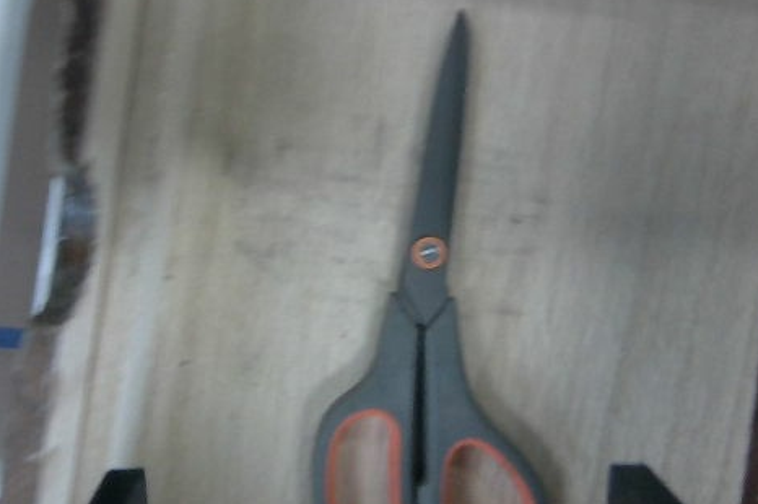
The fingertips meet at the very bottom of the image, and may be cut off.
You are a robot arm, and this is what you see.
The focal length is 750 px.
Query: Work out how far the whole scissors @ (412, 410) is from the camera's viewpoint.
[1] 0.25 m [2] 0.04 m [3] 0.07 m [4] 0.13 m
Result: 1
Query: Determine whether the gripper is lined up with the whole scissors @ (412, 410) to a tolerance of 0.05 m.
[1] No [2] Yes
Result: 2
